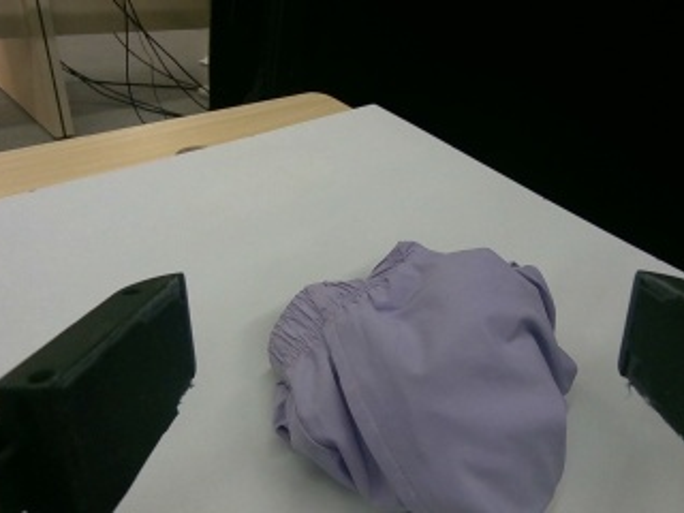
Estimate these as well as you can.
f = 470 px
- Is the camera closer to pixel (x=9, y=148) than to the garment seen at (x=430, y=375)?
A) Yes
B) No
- B) No
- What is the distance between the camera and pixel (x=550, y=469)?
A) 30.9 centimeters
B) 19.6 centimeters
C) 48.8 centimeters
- B) 19.6 centimeters
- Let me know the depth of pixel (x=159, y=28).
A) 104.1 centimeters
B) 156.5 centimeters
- B) 156.5 centimeters
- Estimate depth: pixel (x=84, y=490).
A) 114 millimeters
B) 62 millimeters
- B) 62 millimeters
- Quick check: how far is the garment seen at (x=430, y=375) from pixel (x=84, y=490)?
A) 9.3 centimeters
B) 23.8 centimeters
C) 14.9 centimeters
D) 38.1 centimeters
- C) 14.9 centimeters
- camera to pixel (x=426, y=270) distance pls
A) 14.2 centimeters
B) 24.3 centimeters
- B) 24.3 centimeters
